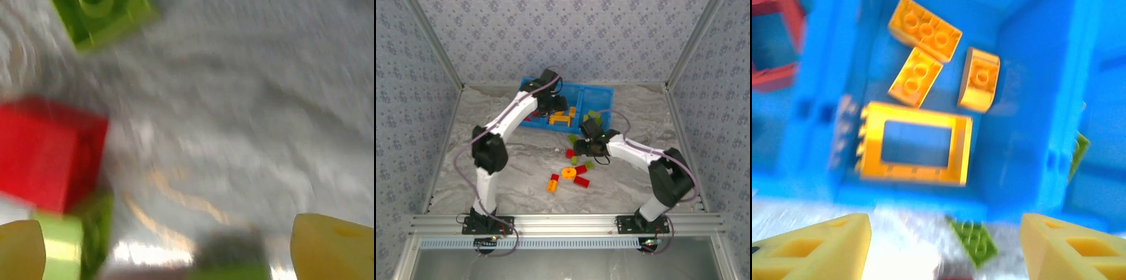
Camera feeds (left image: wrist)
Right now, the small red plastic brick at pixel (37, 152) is 59 millimeters from the gripper tips.
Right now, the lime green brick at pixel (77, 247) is 49 millimeters from the gripper tips.
